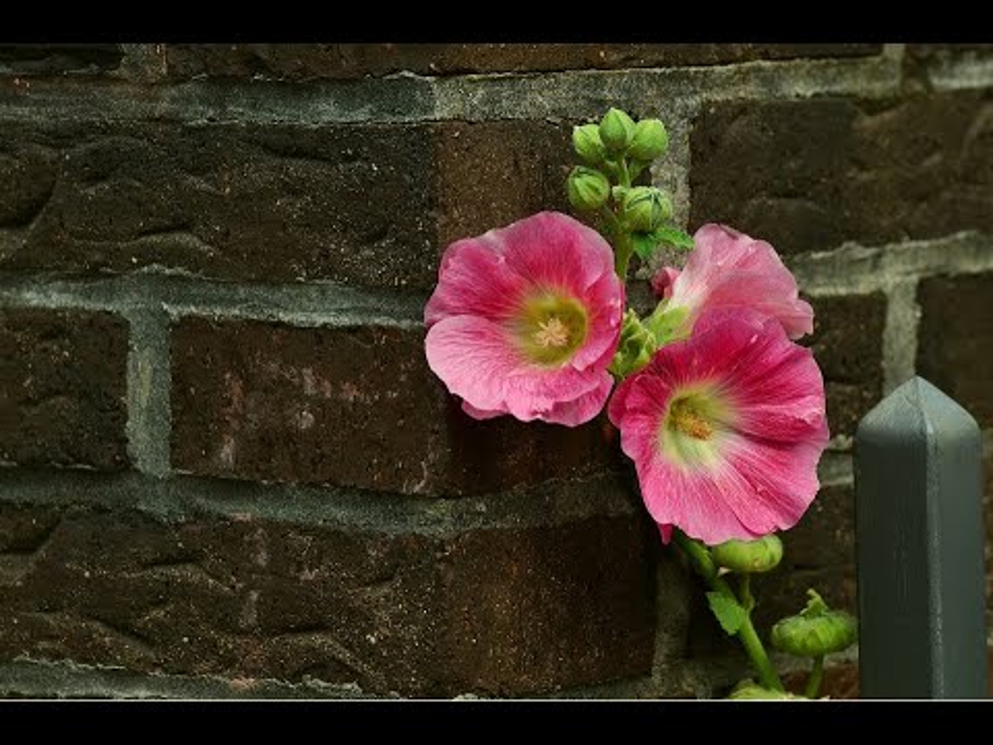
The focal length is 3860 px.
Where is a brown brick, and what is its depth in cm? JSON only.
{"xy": [470, 56], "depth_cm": 111.2}
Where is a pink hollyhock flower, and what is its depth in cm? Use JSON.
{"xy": [725, 429], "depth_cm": 113.2}
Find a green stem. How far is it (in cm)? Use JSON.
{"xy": [725, 588], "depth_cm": 119.3}
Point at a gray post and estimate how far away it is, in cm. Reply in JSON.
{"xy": [921, 547], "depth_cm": 111.8}
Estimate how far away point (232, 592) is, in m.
1.149
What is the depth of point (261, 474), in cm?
113.6
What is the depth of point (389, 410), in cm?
111.3
